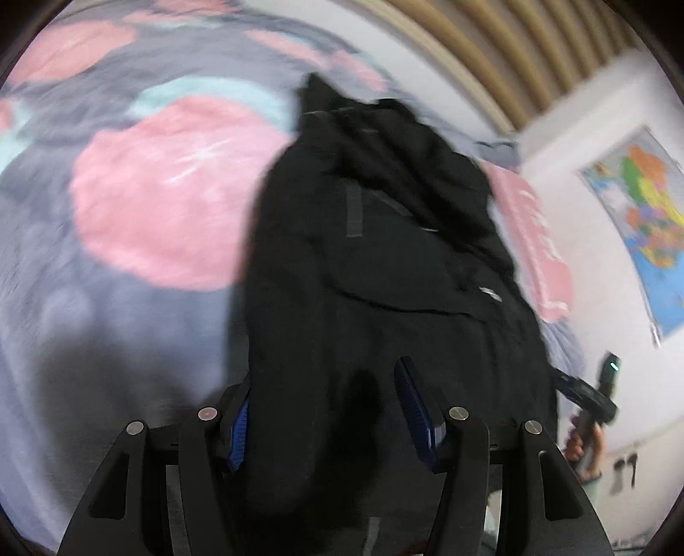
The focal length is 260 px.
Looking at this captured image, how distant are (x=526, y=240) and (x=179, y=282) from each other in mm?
1011

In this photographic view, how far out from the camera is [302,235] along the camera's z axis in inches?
6.67

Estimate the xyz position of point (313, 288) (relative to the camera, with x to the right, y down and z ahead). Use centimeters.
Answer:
(-1.4, -0.1, 14.9)

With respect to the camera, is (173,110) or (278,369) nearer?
(278,369)

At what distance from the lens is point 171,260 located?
122 mm

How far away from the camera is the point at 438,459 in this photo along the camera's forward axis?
0.062 m

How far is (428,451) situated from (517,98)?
4.798ft

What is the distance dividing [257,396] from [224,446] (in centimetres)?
3.4

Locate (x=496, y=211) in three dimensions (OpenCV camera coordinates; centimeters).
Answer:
(56.5, -28.3, 79.4)

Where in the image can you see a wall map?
[641,223]

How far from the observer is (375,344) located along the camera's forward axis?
0.170 meters

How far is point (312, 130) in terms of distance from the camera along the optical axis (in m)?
0.234

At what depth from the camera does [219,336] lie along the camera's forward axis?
121mm

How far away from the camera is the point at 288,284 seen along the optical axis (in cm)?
14.1

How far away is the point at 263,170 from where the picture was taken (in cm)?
19.4

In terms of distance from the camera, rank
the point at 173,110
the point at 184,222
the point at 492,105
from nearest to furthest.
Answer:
the point at 184,222
the point at 173,110
the point at 492,105

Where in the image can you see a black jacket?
[385, 265]

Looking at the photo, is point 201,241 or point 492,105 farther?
point 492,105

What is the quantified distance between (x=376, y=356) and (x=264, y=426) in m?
0.092
